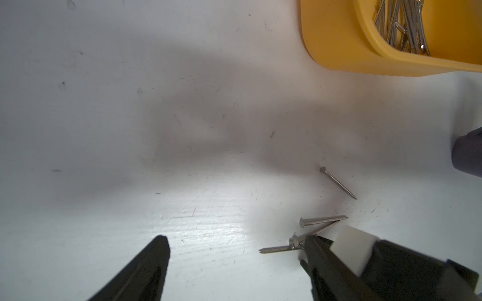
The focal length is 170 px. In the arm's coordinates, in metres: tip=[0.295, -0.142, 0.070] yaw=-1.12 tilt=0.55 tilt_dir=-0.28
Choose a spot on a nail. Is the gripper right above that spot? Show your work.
Nail: at (323, 168)
Where the gripper would land: (213, 204)
Offset right in the picture ≈ 0.126 m
Offset up in the picture ≈ 0.020 m
Picture right, in the arm's axes = (cos(yaw), sin(yaw)) = (cos(-1.12), sin(-1.12)) = (0.436, -0.900)
Picture up, in the arm's axes = (-sin(yaw), cos(yaw)) = (0.900, 0.436)
Move = offset right · picture right + offset up · picture up = 0.126 · (0.436, -0.900) + 0.020 · (0.900, 0.436) = (0.073, -0.105) m
New position = tip + move = (0.295, -0.142) + (0.073, -0.105) = (0.368, -0.247) m
Length of the move = √(0.073² + (-0.105)²) = 0.128 m
Lined up (within 0.02 m)? 0.128 ≥ 0.02, so no
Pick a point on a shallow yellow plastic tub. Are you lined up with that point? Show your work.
Shallow yellow plastic tub: at (345, 44)
Where the gripper would land: (213, 204)
Offset right in the picture ≈ 0.095 m
Offset up in the picture ≈ 0.122 m
Picture right, in the arm's axes = (cos(yaw), sin(yaw)) = (cos(-1.12), sin(-1.12)) = (0.436, -0.900)
Picture up, in the arm's axes = (-sin(yaw), cos(yaw)) = (0.900, 0.436)
Move = offset right · picture right + offset up · picture up = 0.095 · (0.436, -0.900) + 0.122 · (0.900, 0.436) = (0.151, -0.032) m
New position = tip + move = (0.295, -0.142) + (0.151, -0.032) = (0.446, -0.174) m
Length of the move = √(0.151² + (-0.032)²) = 0.154 m
Lined up (within 0.02 m)? 0.154 ≥ 0.02, so no
